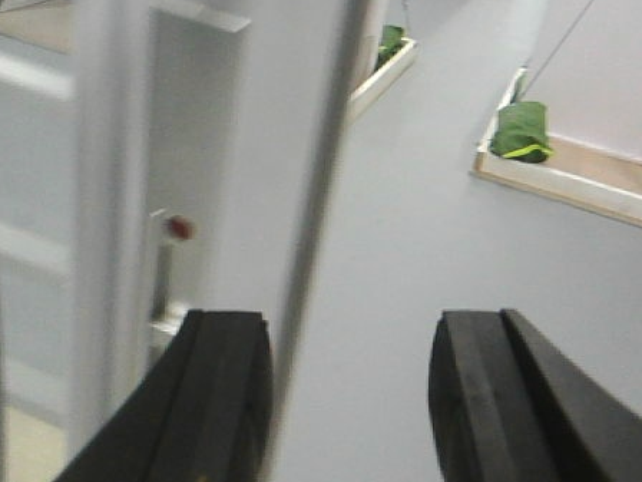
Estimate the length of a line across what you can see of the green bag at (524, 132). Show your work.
Actual size: about 16.6 cm
Edge pixels: (496, 132), (545, 132)
Size in pixels = 545 - 496 = 49 px
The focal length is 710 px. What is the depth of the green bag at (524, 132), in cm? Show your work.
Distance = focal length * actual size / size in pixels = 710 * 16.6 / 49 = 240.5 cm
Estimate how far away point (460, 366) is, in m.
0.102
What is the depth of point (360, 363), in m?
1.558
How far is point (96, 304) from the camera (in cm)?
26.4
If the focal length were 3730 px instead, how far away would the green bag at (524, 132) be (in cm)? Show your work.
Distance = focal length * actual size / size in pixels = 3730 * 16.6 / 49 = 1263.6 cm
